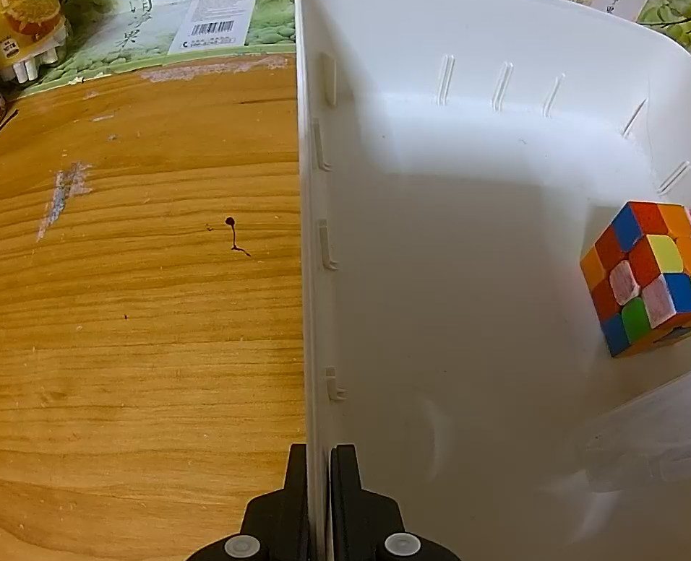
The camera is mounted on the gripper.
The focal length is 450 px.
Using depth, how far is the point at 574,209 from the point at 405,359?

~140 millimeters

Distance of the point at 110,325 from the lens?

194 millimeters, roughly.

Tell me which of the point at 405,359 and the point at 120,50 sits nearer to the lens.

It looks like the point at 405,359 is nearer.

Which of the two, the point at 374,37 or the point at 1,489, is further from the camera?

The point at 374,37, by depth.

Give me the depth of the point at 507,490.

Roughly 164 millimeters from the viewpoint.

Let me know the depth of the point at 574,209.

I'd estimate 233 millimeters.

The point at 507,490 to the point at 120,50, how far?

Approximately 406 millimeters.

